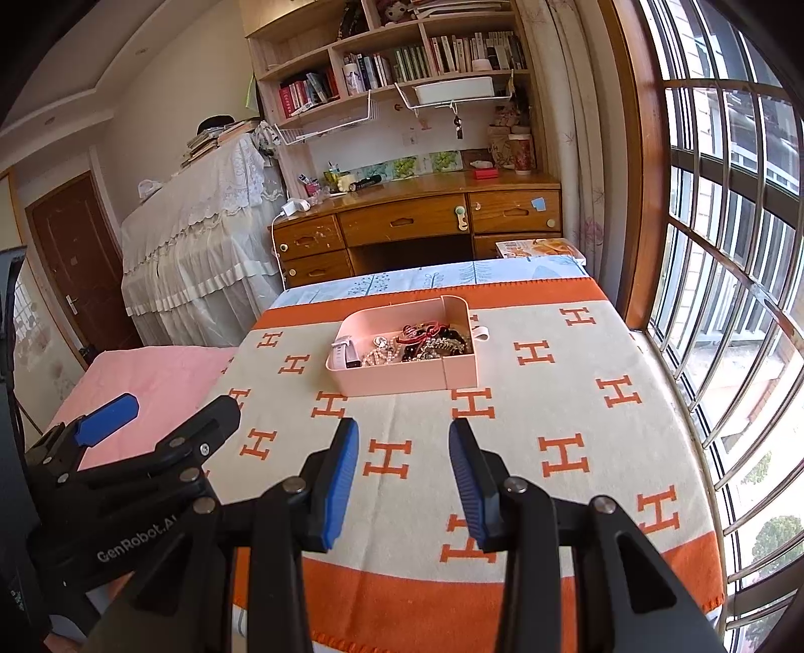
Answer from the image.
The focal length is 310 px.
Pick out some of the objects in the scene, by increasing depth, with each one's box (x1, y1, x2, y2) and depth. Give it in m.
- orange and white tablecloth: [206, 278, 723, 653]; 0.305 m
- pink storage box: [326, 295, 478, 397]; 0.335 m
- wooden desk: [274, 170, 562, 286]; 1.044 m
- white wire rack: [271, 90, 376, 146]; 1.123 m
- white lace cover: [121, 134, 264, 273]; 1.141 m

